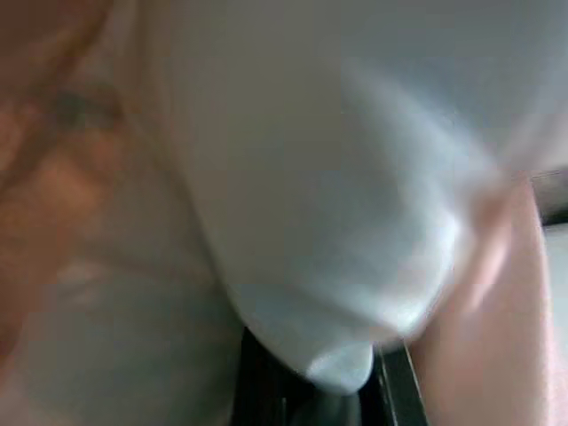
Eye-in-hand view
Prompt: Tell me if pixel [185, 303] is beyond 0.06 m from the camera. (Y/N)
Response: Y

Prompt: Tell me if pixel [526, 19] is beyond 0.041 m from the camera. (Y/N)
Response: Y

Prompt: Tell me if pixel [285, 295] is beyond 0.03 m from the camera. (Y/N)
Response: Y

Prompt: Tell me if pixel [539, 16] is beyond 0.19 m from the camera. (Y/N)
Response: N

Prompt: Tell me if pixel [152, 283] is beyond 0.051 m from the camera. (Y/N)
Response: Y

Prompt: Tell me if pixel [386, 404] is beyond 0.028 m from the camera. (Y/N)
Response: Y

